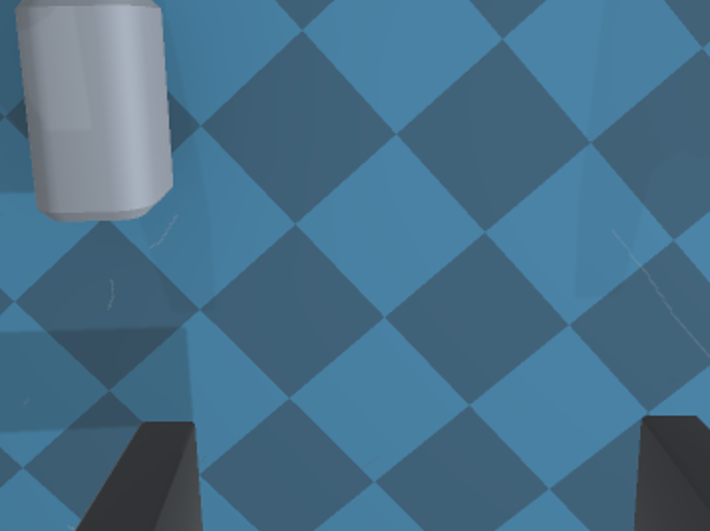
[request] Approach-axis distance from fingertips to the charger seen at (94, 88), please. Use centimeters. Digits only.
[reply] 1.4
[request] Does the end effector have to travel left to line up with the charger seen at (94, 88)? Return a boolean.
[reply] true
